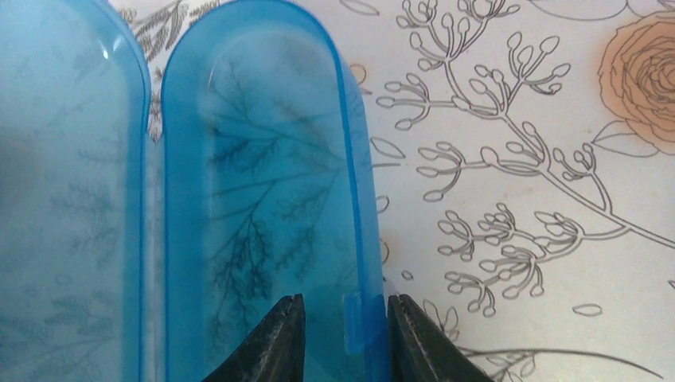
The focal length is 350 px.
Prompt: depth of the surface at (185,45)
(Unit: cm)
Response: 11.6

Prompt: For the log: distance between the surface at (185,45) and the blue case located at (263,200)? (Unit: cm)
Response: 6.0

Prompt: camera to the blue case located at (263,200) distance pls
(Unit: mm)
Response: 109

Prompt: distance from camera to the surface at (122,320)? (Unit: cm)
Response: 11.2

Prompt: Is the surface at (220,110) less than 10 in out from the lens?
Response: Yep.

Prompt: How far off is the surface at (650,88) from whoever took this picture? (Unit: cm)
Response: 9.4

